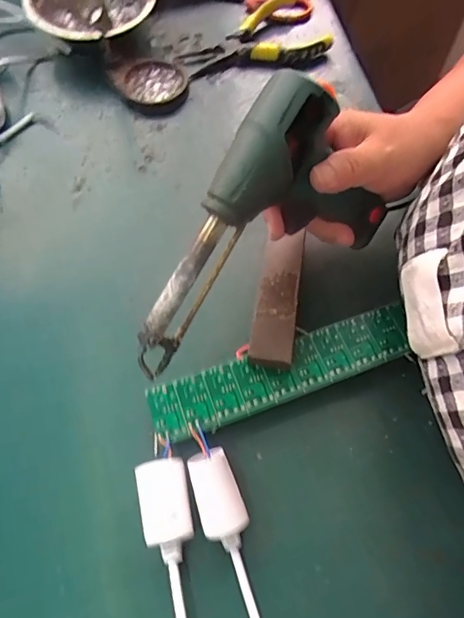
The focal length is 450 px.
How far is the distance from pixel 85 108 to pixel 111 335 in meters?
0.228

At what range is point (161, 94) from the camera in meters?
0.431

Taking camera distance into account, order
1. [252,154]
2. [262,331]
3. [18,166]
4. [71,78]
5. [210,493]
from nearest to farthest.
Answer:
[252,154]
[210,493]
[262,331]
[18,166]
[71,78]

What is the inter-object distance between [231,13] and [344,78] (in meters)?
0.146

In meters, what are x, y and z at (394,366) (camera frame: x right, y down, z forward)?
(0.117, 0.041, 0.328)

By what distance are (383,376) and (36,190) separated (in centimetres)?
33.6

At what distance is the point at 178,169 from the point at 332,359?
226 mm

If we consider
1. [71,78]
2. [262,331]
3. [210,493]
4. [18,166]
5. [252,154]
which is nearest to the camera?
[252,154]

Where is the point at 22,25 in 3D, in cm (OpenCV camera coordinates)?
(-22.2, -29.9, 46.5)

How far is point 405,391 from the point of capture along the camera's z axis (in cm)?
32.3

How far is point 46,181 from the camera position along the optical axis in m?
0.406

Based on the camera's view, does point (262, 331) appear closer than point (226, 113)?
Yes

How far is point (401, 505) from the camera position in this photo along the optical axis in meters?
0.295

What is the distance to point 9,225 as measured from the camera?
0.404m

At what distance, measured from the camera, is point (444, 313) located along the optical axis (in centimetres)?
23.6

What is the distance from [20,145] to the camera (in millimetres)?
415

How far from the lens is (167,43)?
46.0cm

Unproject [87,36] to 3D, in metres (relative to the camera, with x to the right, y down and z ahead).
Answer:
(-0.135, -0.255, 0.411)

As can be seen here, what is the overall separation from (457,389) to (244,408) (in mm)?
131

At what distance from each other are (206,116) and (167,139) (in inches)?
1.83

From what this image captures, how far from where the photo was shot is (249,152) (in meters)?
0.241

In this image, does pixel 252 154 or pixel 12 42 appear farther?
pixel 12 42

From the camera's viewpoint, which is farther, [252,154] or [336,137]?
[336,137]
